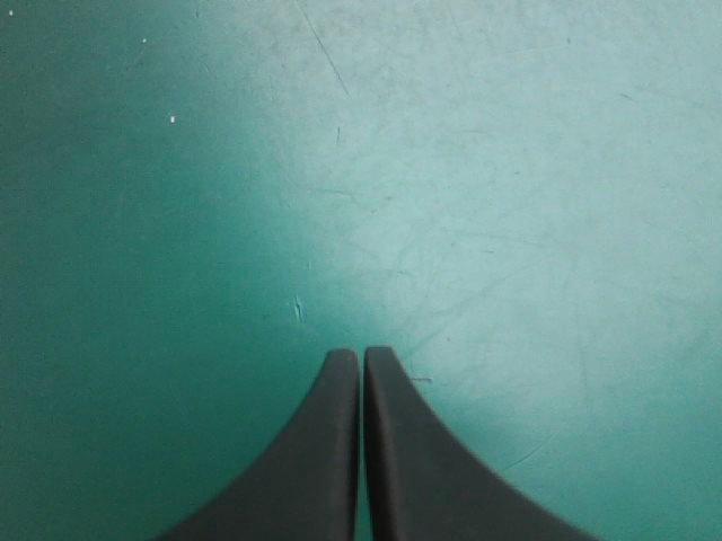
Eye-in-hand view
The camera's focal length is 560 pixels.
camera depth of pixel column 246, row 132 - 21.3 cm
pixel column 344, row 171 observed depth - 21.2 cm
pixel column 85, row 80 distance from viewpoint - 21.6 cm
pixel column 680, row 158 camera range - 21.4 cm
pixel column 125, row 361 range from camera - 19.9 cm
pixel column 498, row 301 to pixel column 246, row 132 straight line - 11.4 cm
